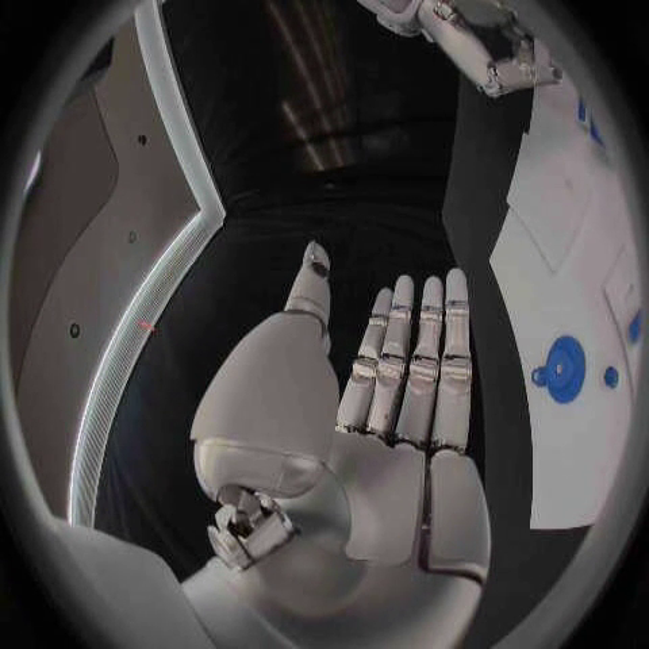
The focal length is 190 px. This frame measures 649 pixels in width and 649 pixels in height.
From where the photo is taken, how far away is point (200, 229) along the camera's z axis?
174.9cm
